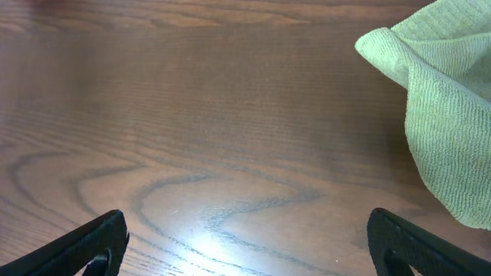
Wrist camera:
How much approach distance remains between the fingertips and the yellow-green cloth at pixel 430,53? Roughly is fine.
Still 16 centimeters.
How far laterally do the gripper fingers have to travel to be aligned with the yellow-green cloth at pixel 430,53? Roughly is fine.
17 centimeters to the right, more or less.
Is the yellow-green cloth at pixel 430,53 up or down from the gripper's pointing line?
Move up.
